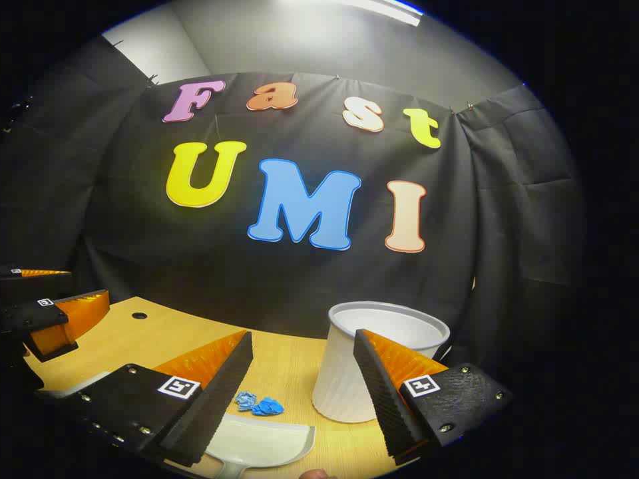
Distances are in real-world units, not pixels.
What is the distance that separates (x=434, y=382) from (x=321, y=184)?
56.1cm

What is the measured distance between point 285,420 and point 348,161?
0.681 m

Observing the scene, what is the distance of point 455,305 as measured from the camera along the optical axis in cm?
61.5

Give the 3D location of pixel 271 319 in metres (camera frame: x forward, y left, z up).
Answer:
(0.557, 0.130, -0.249)

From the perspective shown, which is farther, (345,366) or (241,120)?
(241,120)

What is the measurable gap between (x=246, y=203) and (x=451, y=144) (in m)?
0.747

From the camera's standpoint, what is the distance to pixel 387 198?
0.595 metres

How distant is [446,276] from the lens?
1.996 ft

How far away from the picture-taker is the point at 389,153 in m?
0.599

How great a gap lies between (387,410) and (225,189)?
60.1cm

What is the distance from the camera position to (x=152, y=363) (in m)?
0.241

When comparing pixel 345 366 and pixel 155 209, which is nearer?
pixel 345 366

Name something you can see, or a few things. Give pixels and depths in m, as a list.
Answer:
- tabletop [150, 339]: 0.311 m

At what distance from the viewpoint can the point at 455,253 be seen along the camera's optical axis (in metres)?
0.612

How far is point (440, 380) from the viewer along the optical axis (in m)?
0.062

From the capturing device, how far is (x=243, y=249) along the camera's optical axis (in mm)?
547

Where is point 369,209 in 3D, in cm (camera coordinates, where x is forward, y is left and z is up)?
(58.7, -13.6, 9.6)
